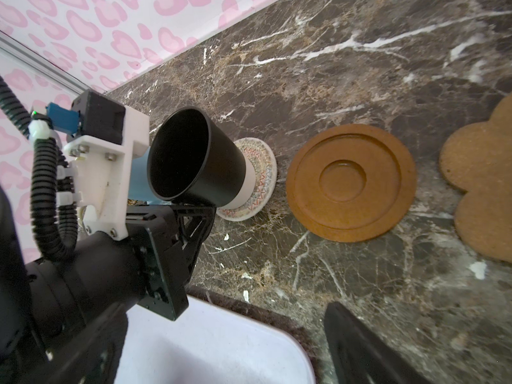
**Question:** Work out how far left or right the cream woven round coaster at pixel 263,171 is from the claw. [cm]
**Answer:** right: 5.1 cm

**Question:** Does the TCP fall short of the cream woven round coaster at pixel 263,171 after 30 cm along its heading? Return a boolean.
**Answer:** false

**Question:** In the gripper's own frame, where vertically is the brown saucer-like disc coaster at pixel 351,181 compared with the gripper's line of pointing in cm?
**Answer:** up: 0.2 cm

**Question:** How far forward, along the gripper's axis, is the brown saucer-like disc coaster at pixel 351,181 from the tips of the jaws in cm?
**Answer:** 12.5 cm

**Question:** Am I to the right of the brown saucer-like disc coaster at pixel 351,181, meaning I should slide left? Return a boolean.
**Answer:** false

